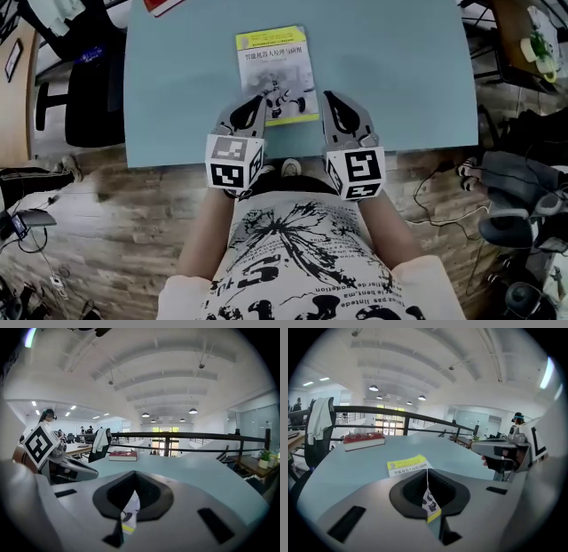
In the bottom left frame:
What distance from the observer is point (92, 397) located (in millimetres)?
2365

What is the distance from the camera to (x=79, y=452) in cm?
91.9

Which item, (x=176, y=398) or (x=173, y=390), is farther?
(x=176, y=398)

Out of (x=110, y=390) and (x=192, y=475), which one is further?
(x=110, y=390)

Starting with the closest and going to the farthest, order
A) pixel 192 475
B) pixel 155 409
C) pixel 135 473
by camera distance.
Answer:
pixel 135 473
pixel 192 475
pixel 155 409

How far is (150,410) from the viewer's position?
5.93 meters

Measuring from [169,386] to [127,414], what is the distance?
11.293ft

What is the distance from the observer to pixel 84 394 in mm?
2005

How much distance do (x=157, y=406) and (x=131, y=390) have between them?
2696 mm

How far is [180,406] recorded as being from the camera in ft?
14.88

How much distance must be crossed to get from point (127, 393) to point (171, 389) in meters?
2.82

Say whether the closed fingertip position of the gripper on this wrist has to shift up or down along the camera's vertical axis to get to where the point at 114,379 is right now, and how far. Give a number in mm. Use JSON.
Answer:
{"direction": "up", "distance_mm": 3006}

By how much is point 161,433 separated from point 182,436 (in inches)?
11.29

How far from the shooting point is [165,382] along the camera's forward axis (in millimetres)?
2733

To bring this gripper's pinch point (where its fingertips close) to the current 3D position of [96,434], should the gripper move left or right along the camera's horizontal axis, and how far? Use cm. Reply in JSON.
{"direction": "left", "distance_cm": 71.2}

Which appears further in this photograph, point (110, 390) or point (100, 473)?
point (110, 390)

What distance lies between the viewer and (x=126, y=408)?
15.623ft

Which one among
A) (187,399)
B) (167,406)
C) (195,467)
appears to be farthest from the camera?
(167,406)

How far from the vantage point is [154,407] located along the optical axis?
500.5 centimetres

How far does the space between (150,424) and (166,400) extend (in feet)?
8.68

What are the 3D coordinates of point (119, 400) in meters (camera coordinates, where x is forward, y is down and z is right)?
(4.004, -2.629, -1.151)

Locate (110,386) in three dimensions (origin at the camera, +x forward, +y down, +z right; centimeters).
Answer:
(301.3, -301.3, -149.1)

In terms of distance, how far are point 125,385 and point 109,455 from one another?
12.845 ft

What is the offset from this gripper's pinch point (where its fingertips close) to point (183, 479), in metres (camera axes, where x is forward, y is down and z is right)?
(0.194, 0.175, 0.270)

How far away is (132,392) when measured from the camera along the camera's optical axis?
3.76 metres

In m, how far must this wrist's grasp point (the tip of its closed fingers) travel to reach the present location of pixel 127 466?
0.43

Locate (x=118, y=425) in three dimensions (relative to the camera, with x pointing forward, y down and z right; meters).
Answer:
(5.589, -1.191, -1.608)
